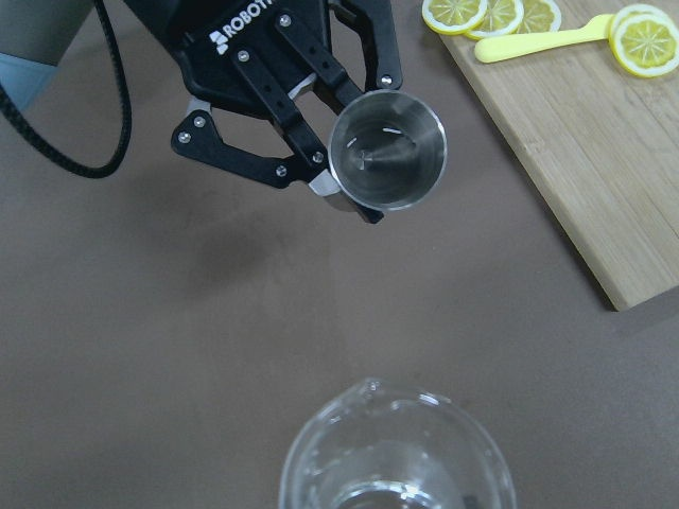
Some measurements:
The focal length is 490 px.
Is pixel column 364, row 20 farther from the camera than pixel column 624, row 440, or is it the other way around?
(a) pixel column 364, row 20
(b) pixel column 624, row 440
Answer: b
Need depth of pixel column 540, row 95 from the camera.
(a) 67.5cm
(b) 41.6cm
Answer: b
Estimate the camera's range to pixel column 13, row 418.
(a) 12.9cm
(b) 22.2cm
(c) 65.9cm
(d) 38.3cm
Answer: d
how far away is pixel column 277, row 161 from the camera in this shot
(a) 11.4cm
(b) 52.8cm
(c) 113.5cm
(d) 24.6cm
Answer: d
i need the depth for pixel column 157, row 70
(a) 22.7cm
(b) 48.2cm
(c) 102.2cm
Answer: b
how far away is pixel column 551, row 392 from the camera in this shot
(a) 68.7cm
(b) 132.2cm
(c) 35.7cm
(d) 18.5cm
Answer: c
